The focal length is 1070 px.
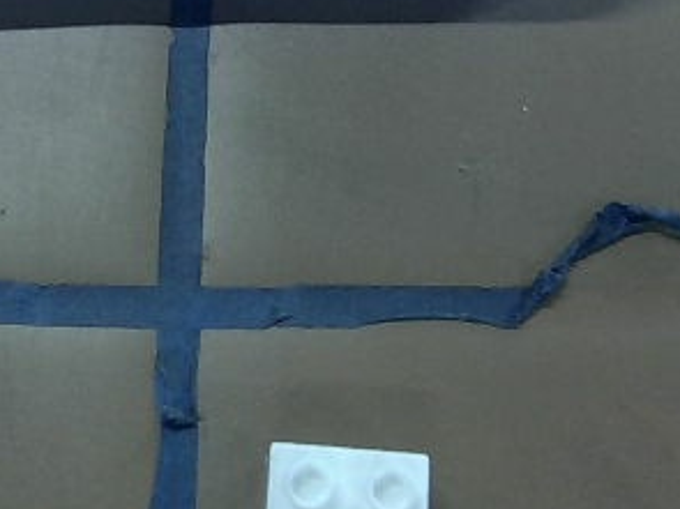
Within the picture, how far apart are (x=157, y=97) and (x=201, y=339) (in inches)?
2.42

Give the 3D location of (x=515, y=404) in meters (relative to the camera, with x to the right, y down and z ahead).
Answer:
(0.038, 0.033, 0.241)

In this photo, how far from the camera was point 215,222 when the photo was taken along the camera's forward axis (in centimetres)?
24.9

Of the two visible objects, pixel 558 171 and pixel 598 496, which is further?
pixel 558 171

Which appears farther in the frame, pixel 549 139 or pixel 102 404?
pixel 549 139

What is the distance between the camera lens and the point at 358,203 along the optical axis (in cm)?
25.3

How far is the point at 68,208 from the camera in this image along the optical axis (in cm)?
24.7

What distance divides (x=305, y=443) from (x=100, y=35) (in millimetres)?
112

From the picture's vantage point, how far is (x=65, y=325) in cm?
23.9

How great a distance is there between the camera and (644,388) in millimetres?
245

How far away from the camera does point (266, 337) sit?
24.2cm

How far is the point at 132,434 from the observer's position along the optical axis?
0.762 feet

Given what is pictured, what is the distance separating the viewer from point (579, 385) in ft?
0.80

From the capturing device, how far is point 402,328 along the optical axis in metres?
0.24

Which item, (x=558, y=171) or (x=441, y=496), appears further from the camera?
(x=558, y=171)

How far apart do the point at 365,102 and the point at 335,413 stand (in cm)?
7.6

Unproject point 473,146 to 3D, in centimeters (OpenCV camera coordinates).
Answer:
(3.2, -2.6, 26.0)

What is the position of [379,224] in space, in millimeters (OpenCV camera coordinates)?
(9, -7, 252)

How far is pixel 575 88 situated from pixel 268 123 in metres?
0.07

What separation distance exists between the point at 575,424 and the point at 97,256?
0.11 m

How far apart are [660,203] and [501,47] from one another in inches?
2.11
